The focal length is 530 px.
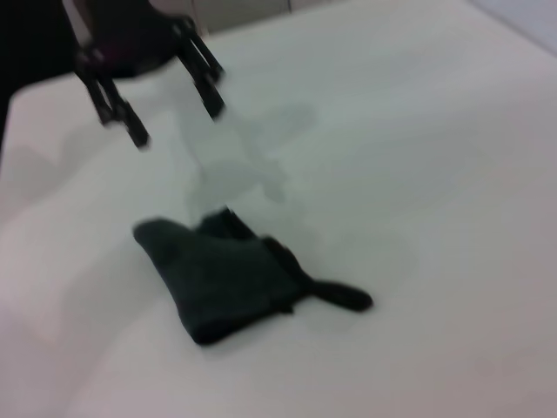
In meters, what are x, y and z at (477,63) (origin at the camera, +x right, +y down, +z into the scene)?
(0.209, -0.160, 0.578)

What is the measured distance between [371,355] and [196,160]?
0.900 feet

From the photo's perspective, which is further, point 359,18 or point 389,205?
point 359,18

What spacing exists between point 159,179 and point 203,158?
49 mm

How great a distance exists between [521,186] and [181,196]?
298mm

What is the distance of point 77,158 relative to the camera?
0.563m

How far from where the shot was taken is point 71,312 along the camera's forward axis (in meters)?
0.413

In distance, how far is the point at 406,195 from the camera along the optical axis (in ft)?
1.483

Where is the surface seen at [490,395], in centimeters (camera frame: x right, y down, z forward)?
(12.4, 11.2, 32.1)

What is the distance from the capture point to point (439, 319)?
1.191ft

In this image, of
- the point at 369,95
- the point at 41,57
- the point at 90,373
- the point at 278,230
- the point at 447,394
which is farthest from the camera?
the point at 41,57

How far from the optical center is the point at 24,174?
0.555 m

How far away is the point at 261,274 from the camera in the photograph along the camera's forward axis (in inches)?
15.64

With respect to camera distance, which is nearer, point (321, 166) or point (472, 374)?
point (472, 374)

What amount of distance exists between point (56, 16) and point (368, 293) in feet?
3.852

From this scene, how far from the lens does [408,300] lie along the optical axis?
1.238 feet

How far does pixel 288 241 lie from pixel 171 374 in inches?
5.42

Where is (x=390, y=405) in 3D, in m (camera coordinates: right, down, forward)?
(0.065, 0.119, 0.325)

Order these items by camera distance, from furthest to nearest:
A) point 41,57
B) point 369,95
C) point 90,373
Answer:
point 41,57 > point 369,95 > point 90,373

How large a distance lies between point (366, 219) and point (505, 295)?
12.1 centimetres

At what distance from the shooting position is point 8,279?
448 mm

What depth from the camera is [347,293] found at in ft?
1.261

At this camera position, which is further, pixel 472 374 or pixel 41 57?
pixel 41 57
